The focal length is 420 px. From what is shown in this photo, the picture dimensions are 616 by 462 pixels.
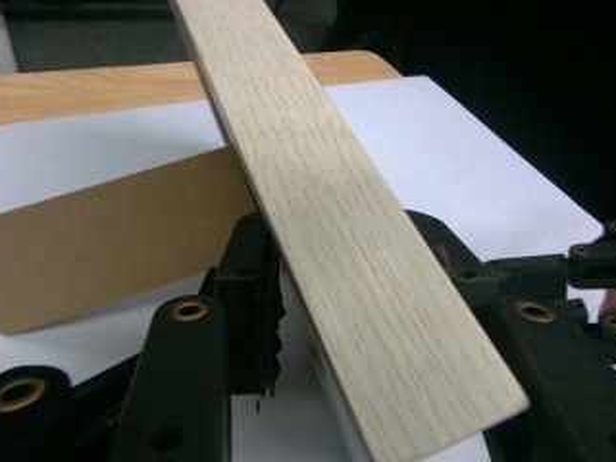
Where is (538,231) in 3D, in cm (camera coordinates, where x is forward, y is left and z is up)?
(39.2, -21.4, -0.1)

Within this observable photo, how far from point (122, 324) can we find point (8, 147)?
16.8cm

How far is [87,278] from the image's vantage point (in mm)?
209

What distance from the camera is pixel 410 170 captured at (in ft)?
1.31

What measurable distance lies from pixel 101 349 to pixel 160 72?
314 mm

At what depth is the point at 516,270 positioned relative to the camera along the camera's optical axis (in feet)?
0.66

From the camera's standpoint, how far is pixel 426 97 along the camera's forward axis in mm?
508

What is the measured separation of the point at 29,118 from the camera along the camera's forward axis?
1.105ft

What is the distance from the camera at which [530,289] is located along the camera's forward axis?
19.9 cm

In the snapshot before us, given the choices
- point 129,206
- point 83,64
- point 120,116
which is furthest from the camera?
point 83,64

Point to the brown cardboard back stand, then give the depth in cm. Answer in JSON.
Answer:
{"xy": [83, 251], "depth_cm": 20.6}

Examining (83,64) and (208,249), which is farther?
(83,64)

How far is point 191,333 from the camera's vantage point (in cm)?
6.6

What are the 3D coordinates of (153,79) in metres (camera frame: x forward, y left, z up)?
(0.418, 0.158, 0.154)

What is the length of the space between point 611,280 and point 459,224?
187 mm

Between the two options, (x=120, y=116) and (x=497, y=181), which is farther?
(x=497, y=181)

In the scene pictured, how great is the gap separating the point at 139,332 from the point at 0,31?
1635 mm

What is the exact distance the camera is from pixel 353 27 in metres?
1.48
